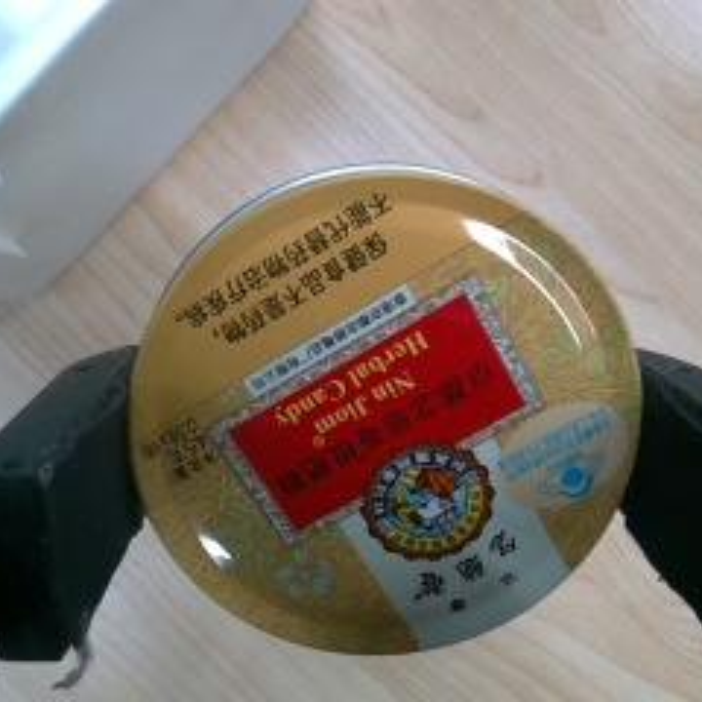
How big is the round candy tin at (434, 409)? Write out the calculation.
Real size ~ 6.1 cm
Edges: (133, 409), (639, 409)
Size in the image = 639 - 133 = 506 px
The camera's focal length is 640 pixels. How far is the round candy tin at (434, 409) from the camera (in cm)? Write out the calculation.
Distance from the camera = focal length * real size / size in the image = 640 * 6.1 / 506 = 7.7 cm
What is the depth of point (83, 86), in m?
0.126
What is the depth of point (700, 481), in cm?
7.4
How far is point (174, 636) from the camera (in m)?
0.232
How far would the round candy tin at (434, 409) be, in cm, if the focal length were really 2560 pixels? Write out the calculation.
Distance from the camera = focal length * real size / size in the image = 2560 * 6.1 / 506 = 30.9 cm
